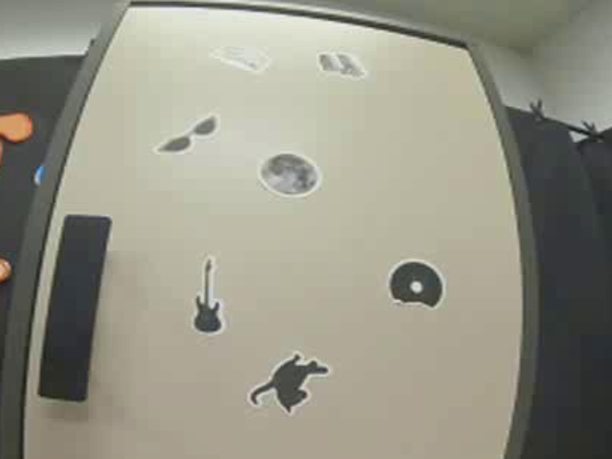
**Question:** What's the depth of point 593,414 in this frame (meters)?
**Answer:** 0.915 m

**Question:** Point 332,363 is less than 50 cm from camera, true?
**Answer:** yes

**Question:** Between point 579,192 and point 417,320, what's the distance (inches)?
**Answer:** 44.7 in

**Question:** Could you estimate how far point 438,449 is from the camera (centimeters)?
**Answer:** 30.7 cm

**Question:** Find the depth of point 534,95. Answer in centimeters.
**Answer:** 233.2 cm

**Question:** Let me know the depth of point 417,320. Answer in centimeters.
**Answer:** 34.3 cm

